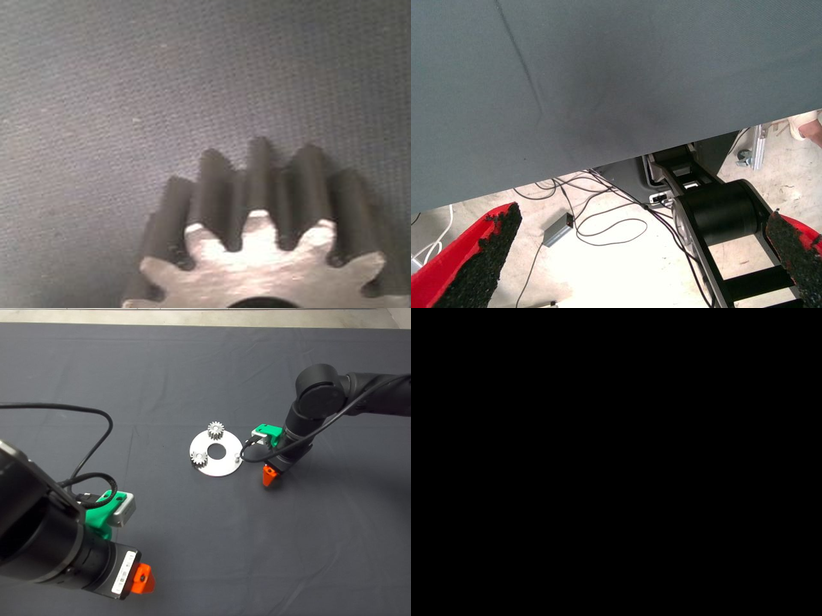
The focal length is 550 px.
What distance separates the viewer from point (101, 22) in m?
0.086

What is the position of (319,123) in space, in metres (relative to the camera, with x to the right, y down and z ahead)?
(0.019, -0.005, 0.091)

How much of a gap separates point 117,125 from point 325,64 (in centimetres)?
3.5

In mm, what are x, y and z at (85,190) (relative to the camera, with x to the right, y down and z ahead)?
(-22, 7, 99)

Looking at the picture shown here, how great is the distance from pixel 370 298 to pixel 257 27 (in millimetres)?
43

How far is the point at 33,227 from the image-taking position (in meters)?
0.103

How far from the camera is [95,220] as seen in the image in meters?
0.102

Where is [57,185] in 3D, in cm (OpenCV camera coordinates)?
(-2.7, 0.6, 9.9)

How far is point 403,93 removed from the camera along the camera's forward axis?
0.285 feet

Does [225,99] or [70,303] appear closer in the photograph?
[225,99]

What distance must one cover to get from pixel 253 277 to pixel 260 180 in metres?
0.014

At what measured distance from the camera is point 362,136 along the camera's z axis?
9.1 cm

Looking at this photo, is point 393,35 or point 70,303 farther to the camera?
point 70,303

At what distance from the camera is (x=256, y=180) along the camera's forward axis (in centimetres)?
8.0

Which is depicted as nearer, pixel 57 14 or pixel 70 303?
pixel 57 14

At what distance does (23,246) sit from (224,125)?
0.152 feet

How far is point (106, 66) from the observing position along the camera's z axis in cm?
8.9

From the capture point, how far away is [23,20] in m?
0.087

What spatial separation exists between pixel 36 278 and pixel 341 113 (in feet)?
0.220

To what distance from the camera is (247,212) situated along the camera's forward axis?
75mm
